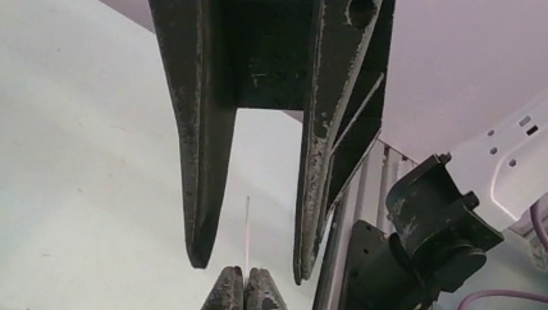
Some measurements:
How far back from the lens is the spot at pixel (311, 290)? ~49.5 centimetres
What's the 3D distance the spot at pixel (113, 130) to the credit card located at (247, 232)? ~16.1 centimetres
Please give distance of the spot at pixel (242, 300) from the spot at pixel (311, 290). ~39.5 centimetres
